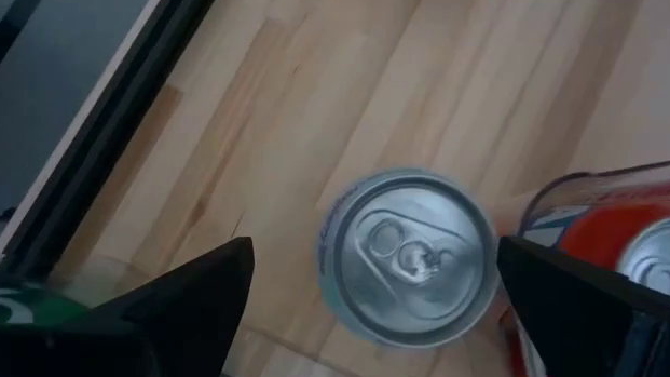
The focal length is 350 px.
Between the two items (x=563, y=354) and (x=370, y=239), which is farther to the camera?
(x=370, y=239)

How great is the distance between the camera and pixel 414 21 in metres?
0.248

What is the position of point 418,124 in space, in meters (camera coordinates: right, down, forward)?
(0.057, -0.044, 0.240)

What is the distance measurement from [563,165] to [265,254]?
8.35 inches

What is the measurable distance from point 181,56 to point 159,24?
0.076 feet

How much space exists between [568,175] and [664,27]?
134 mm

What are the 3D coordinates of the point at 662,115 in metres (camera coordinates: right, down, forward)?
(0.233, -0.052, 0.242)

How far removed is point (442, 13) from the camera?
0.248 m

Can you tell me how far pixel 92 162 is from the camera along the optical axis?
0.220m

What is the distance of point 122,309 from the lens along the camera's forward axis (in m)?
0.063

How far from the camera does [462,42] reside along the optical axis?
24.6 cm

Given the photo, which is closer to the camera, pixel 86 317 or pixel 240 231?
pixel 86 317

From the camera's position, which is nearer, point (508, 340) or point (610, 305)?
point (610, 305)

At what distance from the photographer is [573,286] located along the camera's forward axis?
2.94 inches

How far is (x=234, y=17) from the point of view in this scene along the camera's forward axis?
247mm

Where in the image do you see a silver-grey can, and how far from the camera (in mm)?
[409, 257], 112 mm

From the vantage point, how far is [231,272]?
0.089 metres

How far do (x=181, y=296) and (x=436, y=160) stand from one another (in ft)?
0.656
